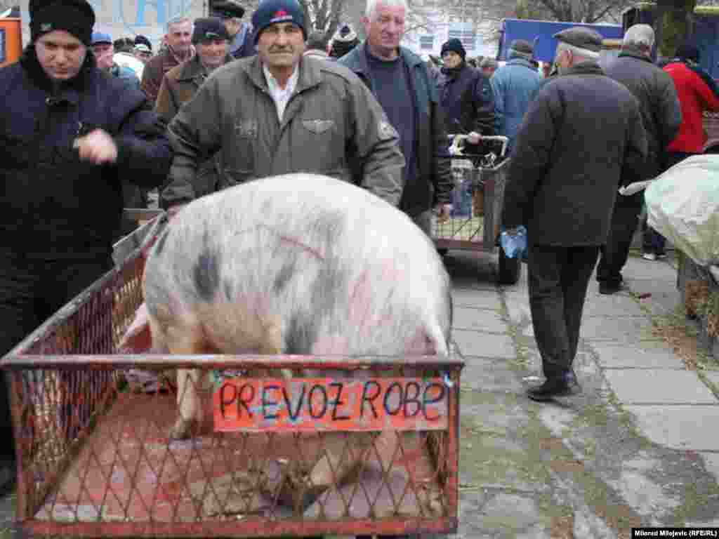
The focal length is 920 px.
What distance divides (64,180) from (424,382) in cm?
205

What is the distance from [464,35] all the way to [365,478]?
51.7 metres

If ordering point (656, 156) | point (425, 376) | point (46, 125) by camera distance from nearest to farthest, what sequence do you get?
point (425, 376)
point (46, 125)
point (656, 156)

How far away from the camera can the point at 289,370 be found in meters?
2.60

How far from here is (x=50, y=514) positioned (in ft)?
8.32

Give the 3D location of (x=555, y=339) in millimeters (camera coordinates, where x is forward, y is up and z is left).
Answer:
(5535, -419, -1176)

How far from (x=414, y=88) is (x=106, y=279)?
2.61 metres

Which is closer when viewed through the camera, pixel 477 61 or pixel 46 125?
pixel 46 125

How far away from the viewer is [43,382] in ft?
8.59

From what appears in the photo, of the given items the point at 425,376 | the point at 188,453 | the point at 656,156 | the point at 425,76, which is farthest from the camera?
the point at 656,156

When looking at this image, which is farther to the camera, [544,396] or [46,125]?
[544,396]

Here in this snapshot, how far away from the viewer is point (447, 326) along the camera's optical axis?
276cm

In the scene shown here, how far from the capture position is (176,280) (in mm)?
2900

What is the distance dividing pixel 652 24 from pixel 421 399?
13072mm

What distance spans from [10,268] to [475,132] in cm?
654

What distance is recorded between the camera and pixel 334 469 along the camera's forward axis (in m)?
2.61

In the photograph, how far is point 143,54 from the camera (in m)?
13.0

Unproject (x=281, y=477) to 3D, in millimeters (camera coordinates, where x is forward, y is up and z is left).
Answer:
(2664, -600, 226)

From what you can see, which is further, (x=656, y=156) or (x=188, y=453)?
(x=656, y=156)

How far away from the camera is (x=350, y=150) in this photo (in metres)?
4.17

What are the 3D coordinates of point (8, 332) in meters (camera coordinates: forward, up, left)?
(3.98, -0.27, 1.52)

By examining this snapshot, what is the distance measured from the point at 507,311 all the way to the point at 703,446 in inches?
114

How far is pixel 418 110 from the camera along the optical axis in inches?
215
